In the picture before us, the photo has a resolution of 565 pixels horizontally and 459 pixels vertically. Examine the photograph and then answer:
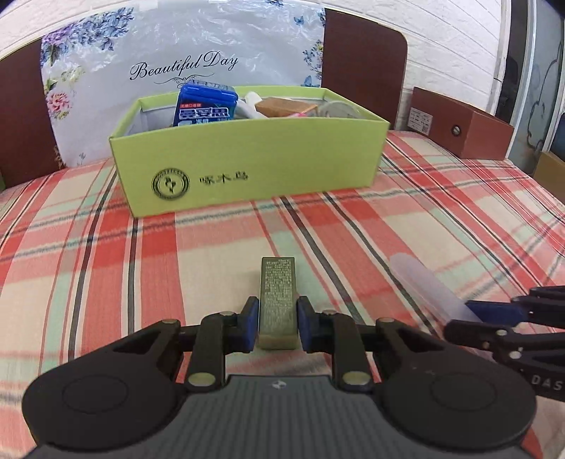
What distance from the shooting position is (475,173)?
0.392 meters

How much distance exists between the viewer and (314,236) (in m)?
0.229

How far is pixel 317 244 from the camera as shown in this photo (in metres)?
0.221

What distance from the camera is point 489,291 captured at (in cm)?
18.8

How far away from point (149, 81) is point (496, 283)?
52.0 centimetres

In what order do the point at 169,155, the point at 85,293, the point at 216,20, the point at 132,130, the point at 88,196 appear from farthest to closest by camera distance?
the point at 216,20, the point at 88,196, the point at 132,130, the point at 169,155, the point at 85,293

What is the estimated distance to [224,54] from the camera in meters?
0.328

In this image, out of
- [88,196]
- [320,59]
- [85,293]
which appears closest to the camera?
[85,293]

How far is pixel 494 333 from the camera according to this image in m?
0.110

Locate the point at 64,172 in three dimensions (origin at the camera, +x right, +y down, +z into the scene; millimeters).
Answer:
(-354, -110, 315)

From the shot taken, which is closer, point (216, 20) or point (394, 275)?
point (394, 275)

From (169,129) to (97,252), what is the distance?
12.6 cm

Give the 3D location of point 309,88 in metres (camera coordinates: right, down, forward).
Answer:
(0.046, -0.222, 0.341)

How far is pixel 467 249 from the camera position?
0.232m

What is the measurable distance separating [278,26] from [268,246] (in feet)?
1.196

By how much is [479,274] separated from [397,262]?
9.8cm

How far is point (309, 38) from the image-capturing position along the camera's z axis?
348 millimetres

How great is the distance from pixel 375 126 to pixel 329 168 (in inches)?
2.67

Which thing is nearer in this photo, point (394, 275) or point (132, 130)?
point (394, 275)

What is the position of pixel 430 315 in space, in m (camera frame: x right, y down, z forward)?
(0.116, 0.058, 0.170)

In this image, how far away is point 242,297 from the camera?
0.178 meters

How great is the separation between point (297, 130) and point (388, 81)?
0.385 metres
